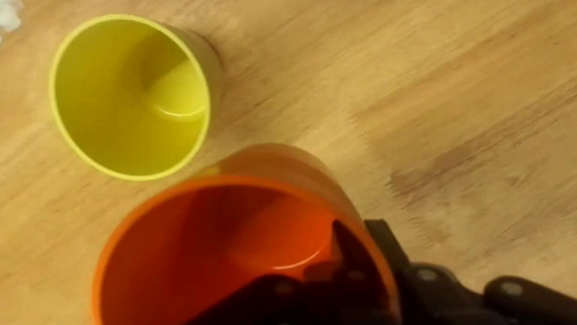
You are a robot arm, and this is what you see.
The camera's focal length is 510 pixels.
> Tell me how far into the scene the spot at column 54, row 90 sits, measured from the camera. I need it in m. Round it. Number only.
0.24
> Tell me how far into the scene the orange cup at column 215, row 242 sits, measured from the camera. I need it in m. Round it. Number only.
0.21
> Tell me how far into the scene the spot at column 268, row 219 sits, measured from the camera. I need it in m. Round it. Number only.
0.21
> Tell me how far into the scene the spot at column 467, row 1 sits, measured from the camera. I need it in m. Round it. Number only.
0.29
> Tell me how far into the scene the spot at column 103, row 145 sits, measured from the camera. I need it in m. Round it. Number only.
0.26
